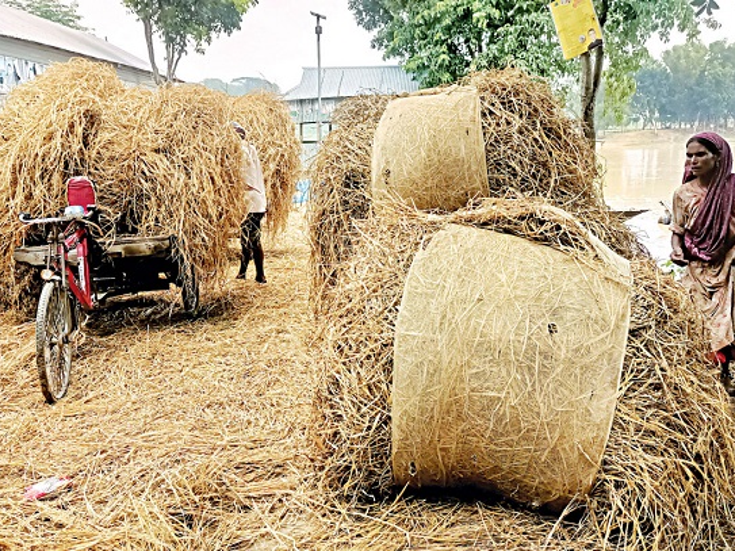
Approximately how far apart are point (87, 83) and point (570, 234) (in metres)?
5.21

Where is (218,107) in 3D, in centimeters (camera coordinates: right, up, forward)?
(-150, 169, 636)

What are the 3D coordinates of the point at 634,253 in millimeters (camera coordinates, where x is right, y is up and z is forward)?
(1499, 122, 3594)

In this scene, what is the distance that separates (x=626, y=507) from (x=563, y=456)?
27 centimetres

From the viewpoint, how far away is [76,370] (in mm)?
4864

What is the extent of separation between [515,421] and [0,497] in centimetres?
245

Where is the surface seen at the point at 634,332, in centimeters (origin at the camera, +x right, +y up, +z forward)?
(107, -23, 257)

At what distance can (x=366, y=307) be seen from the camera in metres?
2.81

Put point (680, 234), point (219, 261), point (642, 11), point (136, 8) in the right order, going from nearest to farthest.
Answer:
point (680, 234) → point (219, 261) → point (642, 11) → point (136, 8)

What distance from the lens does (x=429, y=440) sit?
242 centimetres

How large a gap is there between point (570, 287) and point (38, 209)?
15.6 feet

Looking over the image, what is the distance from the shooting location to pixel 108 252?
204 inches

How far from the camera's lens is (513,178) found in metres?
3.90

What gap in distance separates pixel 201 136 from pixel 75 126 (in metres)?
1.08

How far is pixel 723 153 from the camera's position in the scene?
3943 millimetres

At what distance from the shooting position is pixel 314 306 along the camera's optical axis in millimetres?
5176

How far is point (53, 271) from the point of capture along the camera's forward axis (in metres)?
4.36

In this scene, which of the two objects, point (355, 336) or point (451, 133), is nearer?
point (355, 336)

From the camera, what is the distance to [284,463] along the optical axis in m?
3.25

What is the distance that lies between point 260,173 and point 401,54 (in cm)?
1275

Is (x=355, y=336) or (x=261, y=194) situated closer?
(x=355, y=336)

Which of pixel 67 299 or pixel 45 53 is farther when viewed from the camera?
pixel 45 53

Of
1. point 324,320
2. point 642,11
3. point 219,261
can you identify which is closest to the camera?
point 324,320
